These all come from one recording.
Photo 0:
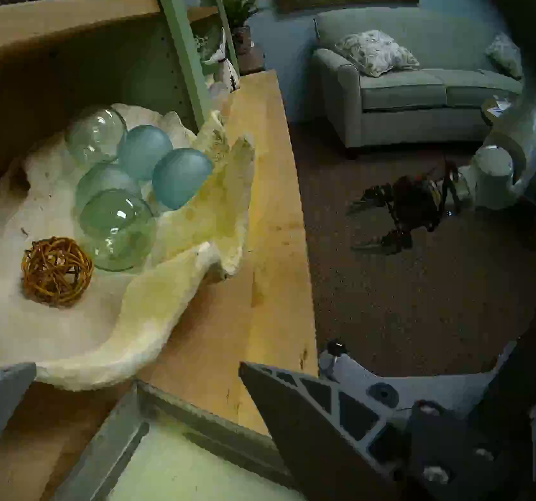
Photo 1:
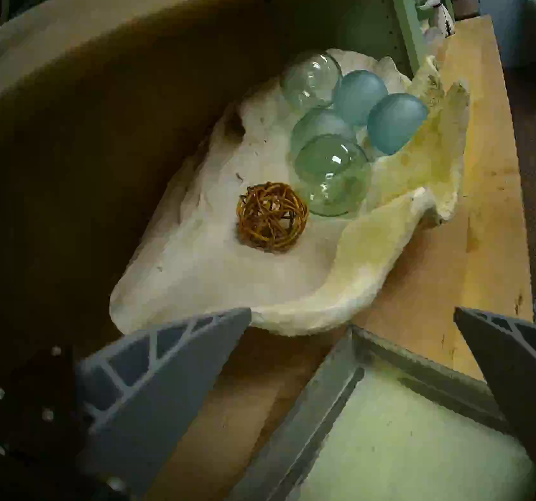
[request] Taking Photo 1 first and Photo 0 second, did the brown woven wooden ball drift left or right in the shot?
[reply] left
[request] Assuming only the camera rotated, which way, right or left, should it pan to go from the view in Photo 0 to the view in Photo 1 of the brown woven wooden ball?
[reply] left
